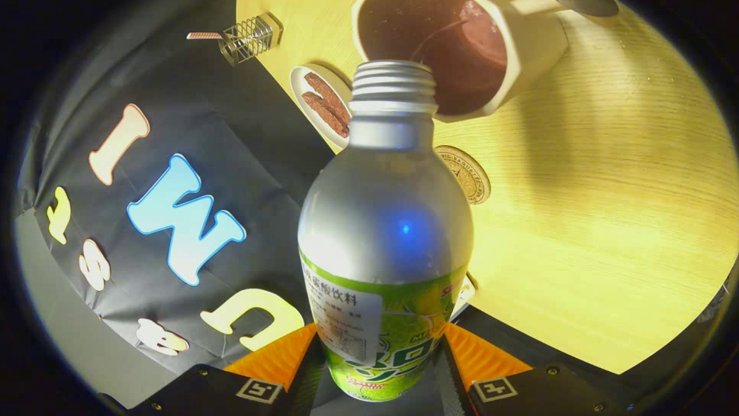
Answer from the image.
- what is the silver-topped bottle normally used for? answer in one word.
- drinking
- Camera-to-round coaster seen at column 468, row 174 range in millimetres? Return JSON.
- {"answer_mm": 299}
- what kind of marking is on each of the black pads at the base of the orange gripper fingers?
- a black and white square marker
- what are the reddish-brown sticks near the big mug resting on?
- a small white dish
